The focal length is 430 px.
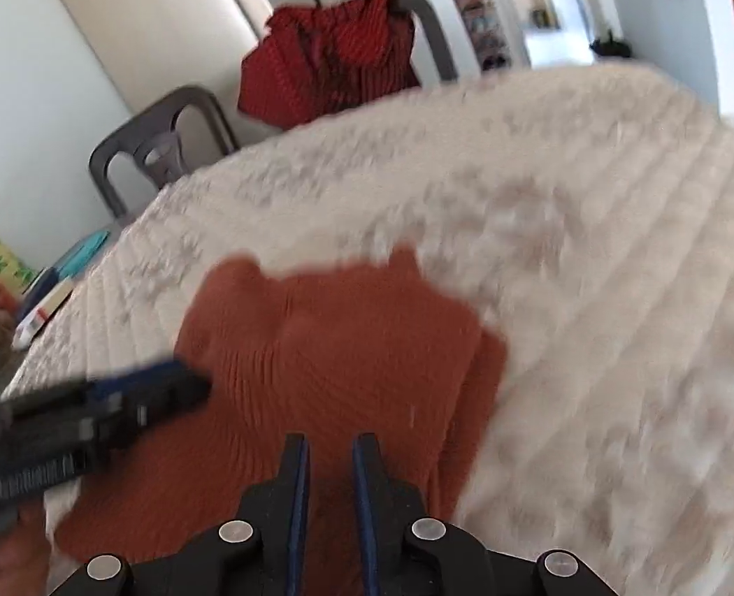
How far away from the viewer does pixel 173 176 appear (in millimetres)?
865

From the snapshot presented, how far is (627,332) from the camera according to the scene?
15.5 centimetres

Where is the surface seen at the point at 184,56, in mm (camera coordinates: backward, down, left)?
(-974, -677, 474)

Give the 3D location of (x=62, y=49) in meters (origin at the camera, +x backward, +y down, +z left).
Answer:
(-0.865, -0.759, 0.845)

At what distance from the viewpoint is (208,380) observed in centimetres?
16.9

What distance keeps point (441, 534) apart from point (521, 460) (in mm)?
77

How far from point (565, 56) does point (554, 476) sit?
11.951ft

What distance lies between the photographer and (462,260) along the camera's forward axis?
231 mm

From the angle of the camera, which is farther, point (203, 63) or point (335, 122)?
point (203, 63)

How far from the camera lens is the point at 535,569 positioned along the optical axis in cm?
6.4

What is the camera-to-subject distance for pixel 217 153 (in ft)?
2.749

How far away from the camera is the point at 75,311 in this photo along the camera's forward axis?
448 mm

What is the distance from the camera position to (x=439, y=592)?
0.059 meters

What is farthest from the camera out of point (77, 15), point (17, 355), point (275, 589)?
point (77, 15)

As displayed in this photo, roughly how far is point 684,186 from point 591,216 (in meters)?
0.073

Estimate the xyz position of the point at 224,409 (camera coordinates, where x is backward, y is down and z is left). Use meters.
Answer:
(-0.155, 0.042, 0.054)

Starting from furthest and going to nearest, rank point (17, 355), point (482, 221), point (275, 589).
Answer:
point (17, 355) → point (482, 221) → point (275, 589)

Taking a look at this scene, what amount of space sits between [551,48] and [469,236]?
374.7 centimetres

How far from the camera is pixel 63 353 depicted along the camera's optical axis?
1.219 feet

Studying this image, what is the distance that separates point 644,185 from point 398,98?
1.324ft

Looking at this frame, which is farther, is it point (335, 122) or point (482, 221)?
point (335, 122)

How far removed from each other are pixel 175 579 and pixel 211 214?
18.27 inches
